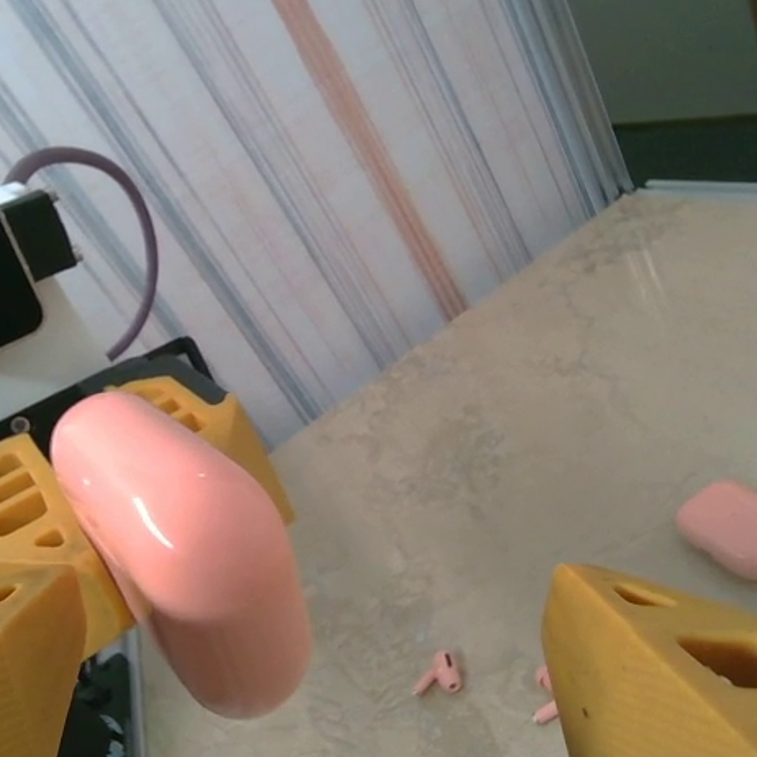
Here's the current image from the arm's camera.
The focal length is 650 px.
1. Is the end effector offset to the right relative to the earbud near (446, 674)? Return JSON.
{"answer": false}
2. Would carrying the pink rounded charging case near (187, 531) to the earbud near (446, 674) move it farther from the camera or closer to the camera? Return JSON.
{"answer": "farther"}
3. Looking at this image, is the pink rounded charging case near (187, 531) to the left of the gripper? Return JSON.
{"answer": true}
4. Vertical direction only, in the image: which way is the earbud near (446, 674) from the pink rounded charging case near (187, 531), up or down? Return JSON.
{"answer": "down"}
